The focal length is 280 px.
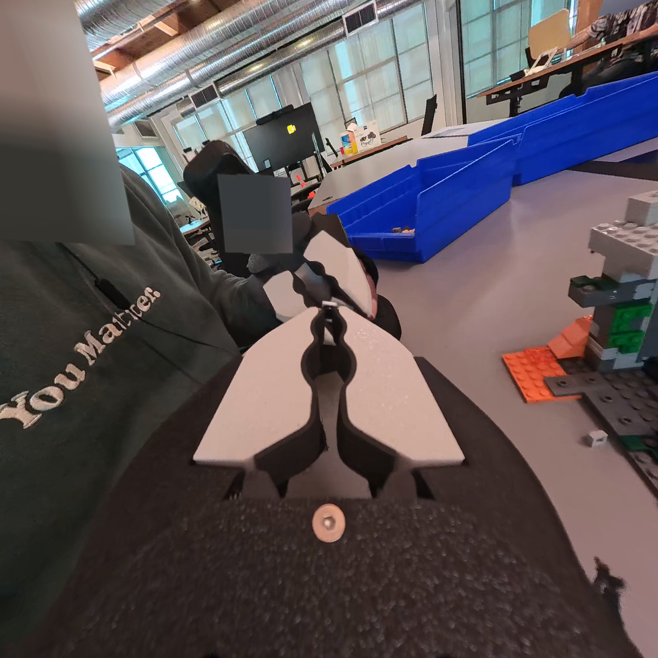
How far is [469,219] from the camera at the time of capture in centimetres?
45.7

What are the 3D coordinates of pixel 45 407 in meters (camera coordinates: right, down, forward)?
(-0.180, 0.050, 0.175)

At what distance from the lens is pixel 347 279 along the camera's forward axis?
0.583 ft

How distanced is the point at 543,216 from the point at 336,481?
18.92 inches

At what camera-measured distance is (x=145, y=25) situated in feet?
11.271

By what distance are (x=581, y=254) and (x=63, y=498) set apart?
0.501 meters

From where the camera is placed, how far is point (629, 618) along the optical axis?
0.109m

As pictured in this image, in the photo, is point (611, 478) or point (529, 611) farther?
point (611, 478)

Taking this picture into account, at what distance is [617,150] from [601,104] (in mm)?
108

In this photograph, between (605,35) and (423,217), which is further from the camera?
(605,35)

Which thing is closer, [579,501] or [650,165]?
[579,501]

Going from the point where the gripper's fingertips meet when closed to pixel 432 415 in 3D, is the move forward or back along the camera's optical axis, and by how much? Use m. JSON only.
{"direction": "back", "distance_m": 0.070}

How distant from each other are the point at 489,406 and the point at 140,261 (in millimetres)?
348

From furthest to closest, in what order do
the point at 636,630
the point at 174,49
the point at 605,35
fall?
1. the point at 174,49
2. the point at 605,35
3. the point at 636,630

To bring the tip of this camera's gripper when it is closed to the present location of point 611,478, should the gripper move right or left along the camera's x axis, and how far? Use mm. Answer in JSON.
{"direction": "right", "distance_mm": 149}

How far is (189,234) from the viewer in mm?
3459

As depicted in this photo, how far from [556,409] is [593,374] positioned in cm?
3.7

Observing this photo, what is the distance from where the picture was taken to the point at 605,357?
0.596ft

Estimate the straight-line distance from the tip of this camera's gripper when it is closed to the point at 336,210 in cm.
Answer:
45.1

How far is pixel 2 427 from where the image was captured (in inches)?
6.17

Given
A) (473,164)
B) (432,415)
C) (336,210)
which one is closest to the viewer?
(432,415)

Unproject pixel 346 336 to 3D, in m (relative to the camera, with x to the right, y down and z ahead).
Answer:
(0.007, 0.003, 0.105)

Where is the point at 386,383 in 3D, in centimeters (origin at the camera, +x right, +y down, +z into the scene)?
(1.8, 1.7, 8.4)

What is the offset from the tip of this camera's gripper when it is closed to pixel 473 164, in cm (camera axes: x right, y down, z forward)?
(21.6, -23.7, 26.8)

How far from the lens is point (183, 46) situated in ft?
13.161

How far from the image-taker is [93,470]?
0.178m

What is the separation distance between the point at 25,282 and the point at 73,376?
73mm
